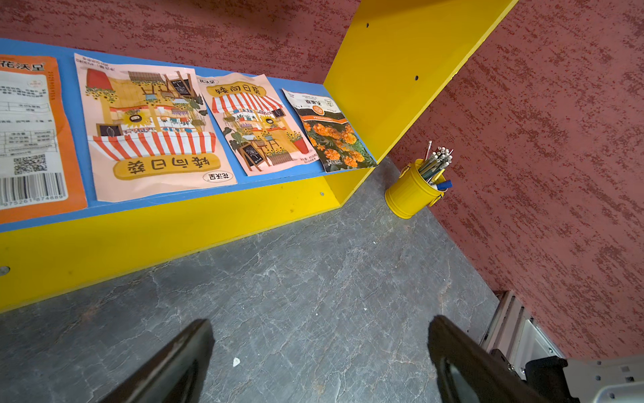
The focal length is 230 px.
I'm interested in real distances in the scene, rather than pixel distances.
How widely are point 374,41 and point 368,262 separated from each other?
36.9 centimetres

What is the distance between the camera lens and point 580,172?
0.475 m

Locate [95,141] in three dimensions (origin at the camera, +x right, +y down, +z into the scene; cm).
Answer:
(-20.2, -5.0, 20.4)

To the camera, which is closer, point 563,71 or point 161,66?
point 161,66

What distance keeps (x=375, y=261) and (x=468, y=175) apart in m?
0.385

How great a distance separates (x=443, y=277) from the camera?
533 millimetres

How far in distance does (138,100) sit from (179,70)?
7.2 cm

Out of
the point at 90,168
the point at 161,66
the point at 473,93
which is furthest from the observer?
the point at 473,93

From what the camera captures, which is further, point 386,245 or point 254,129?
point 386,245

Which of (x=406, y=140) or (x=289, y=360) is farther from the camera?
(x=406, y=140)

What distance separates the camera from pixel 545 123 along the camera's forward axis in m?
0.497

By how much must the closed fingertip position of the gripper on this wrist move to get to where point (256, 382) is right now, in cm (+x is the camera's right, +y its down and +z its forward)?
(-7.7, 15.8, 18.2)

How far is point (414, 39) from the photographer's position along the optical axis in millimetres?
318

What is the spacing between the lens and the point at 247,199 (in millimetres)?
399

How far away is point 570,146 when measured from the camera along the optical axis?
477mm

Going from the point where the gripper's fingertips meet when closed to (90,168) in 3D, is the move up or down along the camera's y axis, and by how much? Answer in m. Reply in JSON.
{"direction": "up", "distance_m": 0.075}

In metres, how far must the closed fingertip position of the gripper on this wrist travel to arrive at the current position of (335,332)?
0.295

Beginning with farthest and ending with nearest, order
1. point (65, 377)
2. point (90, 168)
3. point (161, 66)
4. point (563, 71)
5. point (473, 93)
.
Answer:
point (473, 93)
point (563, 71)
point (161, 66)
point (65, 377)
point (90, 168)

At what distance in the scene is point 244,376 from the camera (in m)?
0.275

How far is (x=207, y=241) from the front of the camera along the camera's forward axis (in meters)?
0.334

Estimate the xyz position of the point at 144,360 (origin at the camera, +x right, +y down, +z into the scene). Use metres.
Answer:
(-0.189, 0.163, 0.244)

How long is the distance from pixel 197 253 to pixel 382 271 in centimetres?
33.8

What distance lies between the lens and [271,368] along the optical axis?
0.291 m

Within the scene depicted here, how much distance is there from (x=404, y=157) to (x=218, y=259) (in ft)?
2.098

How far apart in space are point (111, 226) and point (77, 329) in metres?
0.110

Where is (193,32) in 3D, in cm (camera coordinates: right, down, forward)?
(-23.2, -28.9, 41.7)

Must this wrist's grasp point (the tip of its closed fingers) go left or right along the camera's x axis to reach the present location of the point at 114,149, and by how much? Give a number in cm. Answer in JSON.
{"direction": "left", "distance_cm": 18.8}
